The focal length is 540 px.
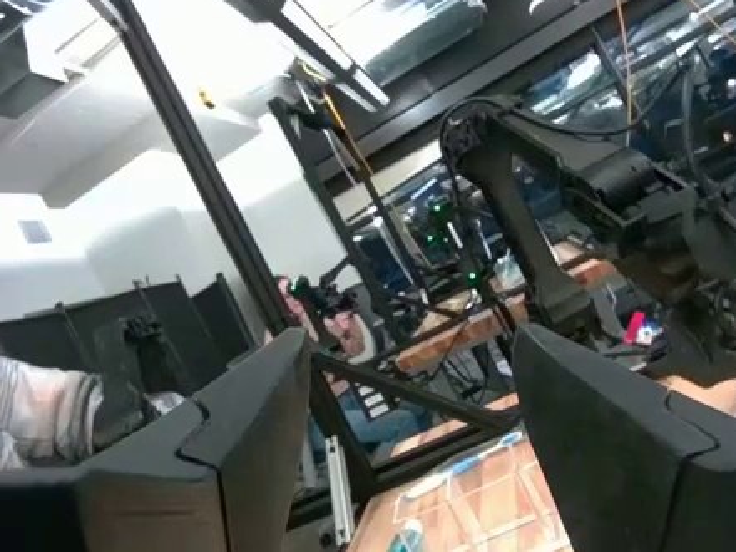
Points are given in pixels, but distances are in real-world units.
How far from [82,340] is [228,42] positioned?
1.939m

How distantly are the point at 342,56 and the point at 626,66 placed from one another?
210.0 centimetres

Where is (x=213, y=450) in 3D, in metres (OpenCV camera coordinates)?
(-0.017, 0.020, 0.062)

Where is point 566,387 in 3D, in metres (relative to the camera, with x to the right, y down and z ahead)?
(0.031, 0.017, 0.085)

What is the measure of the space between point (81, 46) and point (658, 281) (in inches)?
122.92

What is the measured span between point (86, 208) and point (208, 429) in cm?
452.5

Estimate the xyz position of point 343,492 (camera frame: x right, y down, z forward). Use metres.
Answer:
(-0.034, 0.299, 0.761)

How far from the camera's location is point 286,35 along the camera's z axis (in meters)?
2.604

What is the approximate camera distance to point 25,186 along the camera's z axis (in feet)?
13.279

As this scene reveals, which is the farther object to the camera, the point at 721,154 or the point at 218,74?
the point at 721,154

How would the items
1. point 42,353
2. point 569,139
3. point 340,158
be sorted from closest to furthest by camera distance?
point 569,139 → point 42,353 → point 340,158

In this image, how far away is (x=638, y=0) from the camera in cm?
378.2

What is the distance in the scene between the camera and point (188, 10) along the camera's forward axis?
293.4 centimetres

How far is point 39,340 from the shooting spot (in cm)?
266.0

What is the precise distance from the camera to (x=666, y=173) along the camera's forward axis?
475 millimetres

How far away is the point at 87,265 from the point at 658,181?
14.210ft

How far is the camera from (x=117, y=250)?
3995 mm

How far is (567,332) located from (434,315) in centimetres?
147.7

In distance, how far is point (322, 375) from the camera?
817 millimetres

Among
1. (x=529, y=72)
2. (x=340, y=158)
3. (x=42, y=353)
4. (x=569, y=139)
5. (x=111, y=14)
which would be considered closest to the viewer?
(x=569, y=139)

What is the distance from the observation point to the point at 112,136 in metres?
3.908

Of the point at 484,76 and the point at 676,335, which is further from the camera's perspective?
the point at 484,76

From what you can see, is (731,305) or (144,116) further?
(144,116)
